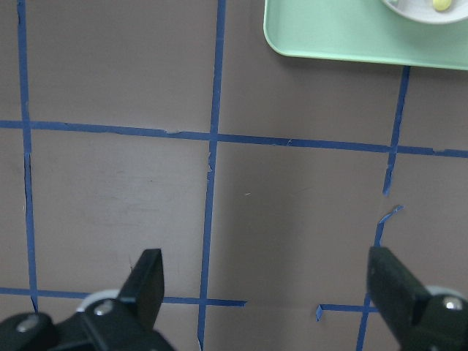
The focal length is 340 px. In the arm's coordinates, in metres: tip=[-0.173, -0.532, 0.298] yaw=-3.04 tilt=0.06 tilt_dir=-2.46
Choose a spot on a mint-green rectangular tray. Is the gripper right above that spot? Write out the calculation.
Mint-green rectangular tray: pixel (363, 31)
Spot straight below the gripper: (242, 165)
Gap right in the picture: about 0.153 m
Gap up in the picture: about 0.165 m
Picture right, in the arm's axes = (cos(yaw), sin(yaw)) = (cos(-3.04), sin(-3.04)) = (-0.995, -0.101)
Picture up, in the arm's axes = (-sin(yaw), cos(yaw)) = (0.101, -0.995)
Move = gap right * picture right + gap up * picture up = 0.153 * (-0.995, -0.101) + 0.165 * (0.101, -0.995) = (-0.136, -0.180) m
Goal = tip + move = (-0.173, -0.532) + (-0.136, -0.180) = (-0.309, -0.712) m
Distance to move = sqrt((-0.136)^2 + (-0.180)^2) = 0.226 m
Lined up (within 0.02 m)? 0.226 >= 0.02, so no
